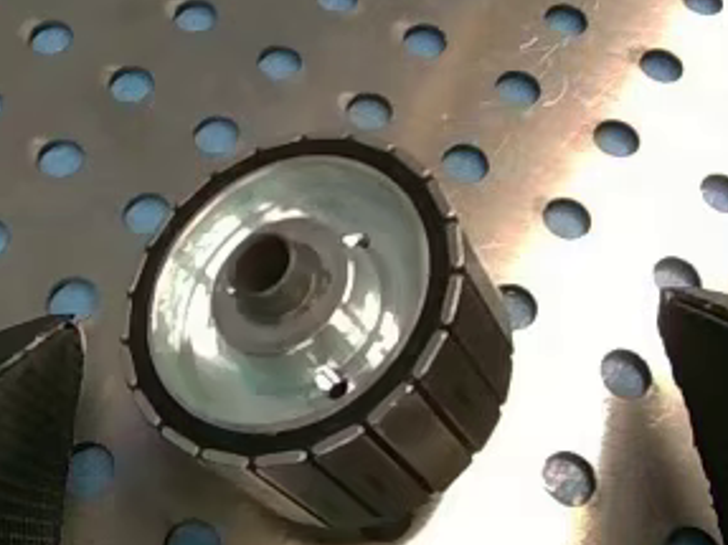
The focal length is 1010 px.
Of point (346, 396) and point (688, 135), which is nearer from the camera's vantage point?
point (346, 396)

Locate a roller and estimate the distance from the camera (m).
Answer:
(313, 335), 0.098 m

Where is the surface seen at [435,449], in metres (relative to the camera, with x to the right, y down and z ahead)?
(0.007, 0.017, 0.100)

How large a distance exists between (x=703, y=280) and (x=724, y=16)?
46 millimetres

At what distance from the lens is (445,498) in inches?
4.47

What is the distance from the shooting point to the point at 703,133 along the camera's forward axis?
0.139 meters

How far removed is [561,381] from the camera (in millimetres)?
121

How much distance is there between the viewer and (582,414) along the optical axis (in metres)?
0.119

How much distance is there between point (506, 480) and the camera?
115mm

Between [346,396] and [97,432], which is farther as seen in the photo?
[97,432]

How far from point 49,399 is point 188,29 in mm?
76

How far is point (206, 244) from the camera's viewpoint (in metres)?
0.105

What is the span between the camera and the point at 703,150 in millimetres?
137

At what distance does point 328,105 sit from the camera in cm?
14.1

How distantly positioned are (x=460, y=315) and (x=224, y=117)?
0.059 meters

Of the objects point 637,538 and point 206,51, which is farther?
point 206,51

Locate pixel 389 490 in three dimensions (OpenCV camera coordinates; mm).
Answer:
(2, 21, 100)

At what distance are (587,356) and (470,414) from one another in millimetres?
27
